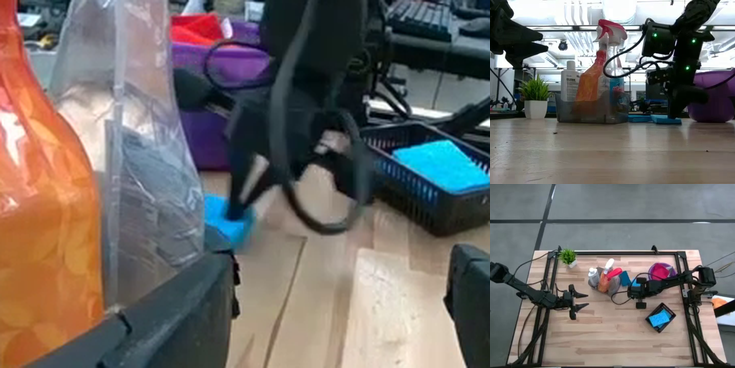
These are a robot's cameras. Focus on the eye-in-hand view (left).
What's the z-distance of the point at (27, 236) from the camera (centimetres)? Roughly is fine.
20 centimetres
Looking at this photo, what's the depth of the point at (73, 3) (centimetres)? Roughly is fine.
25 centimetres
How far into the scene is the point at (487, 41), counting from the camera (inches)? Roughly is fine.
44 inches
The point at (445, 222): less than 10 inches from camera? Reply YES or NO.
NO
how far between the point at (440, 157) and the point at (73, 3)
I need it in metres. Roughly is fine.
0.39 metres
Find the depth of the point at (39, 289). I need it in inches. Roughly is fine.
8 inches
